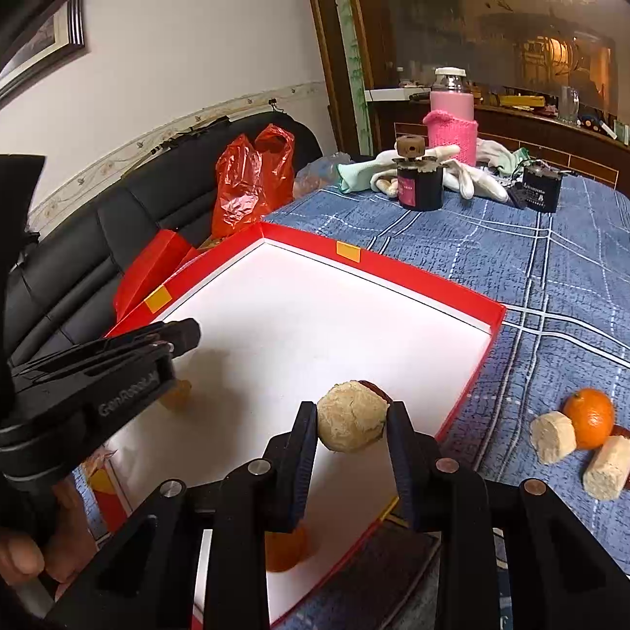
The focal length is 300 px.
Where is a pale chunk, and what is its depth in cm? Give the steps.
Location: (352, 423)
Edges: (353, 380), (355, 452)
Span in the image = √((355 - 353)² + (452 - 380)²) = 72 px
Physical span ≈ 2.7 cm
Depth = focal length · physical span / span in the image = 300 · 2.7 / 72 = 11.2 cm
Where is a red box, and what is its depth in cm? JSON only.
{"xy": [476, 335], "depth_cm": 19.2}
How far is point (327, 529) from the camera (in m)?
0.123
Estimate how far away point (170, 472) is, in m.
0.147
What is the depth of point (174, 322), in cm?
15.5
